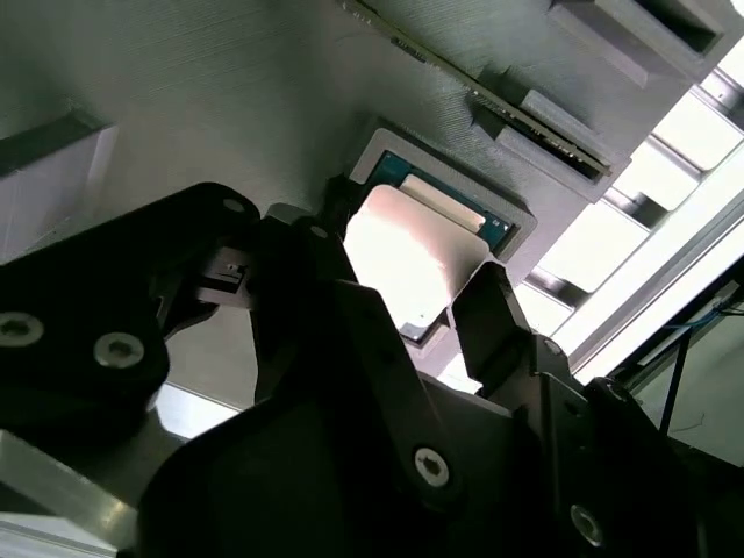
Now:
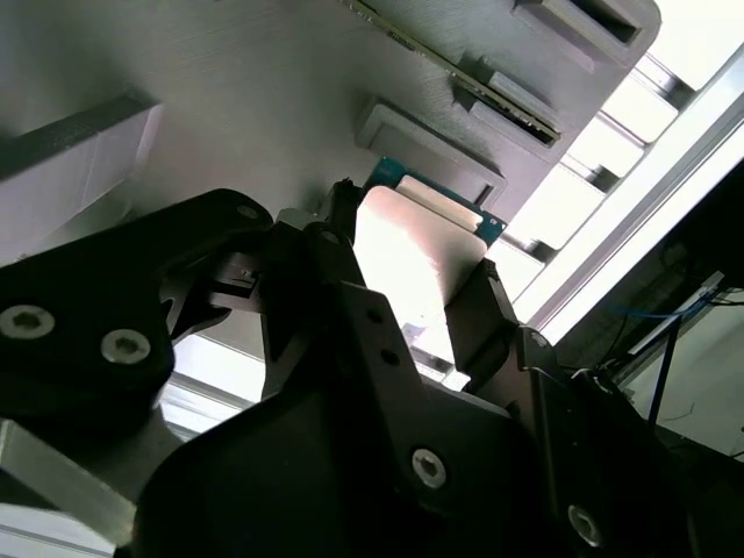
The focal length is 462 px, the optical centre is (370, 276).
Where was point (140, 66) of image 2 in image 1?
[85, 80]
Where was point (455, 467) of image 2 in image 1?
on the gripper
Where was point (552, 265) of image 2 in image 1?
[583, 310]
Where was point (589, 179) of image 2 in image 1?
[630, 211]
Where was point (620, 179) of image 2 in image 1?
[668, 212]
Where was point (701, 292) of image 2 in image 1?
[715, 302]
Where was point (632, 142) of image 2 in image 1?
[687, 170]
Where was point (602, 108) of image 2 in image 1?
[654, 131]
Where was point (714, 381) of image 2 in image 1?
[725, 392]
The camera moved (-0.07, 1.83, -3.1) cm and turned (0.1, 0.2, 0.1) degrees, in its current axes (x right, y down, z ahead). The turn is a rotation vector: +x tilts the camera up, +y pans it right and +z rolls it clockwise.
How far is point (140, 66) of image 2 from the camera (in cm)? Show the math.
In image 1: (85, 80)
Lens distortion: small
Without the rotation = (85, 80) rotated by (-0.1, -0.2, -0.1) degrees = (83, 81)
Parallax in x = 83 − 140 = -57 px
Pixels from centre = 83 − 370 = -287 px
Depth = (focal length × move right − pixels from centre × move ahead) / parallax = (462 × (-0.07) − (-287) × (-3.1)) / (-57) = (-32.34 − 889.7) / (-57) = -922.04 / (-57) = 16.2 cm
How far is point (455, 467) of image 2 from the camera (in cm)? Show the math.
In image 1: it moves with the camera, so can't triangulate
Depth ≈ 6.8 cm
